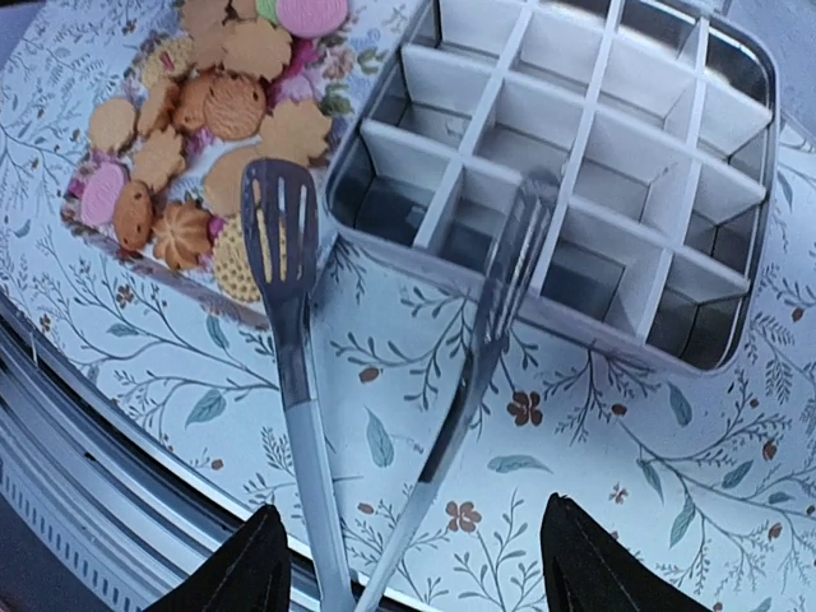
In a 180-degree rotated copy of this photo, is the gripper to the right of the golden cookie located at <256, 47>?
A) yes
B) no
B
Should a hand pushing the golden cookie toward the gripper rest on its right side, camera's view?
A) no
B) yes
A
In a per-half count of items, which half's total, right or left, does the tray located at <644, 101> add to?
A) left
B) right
B
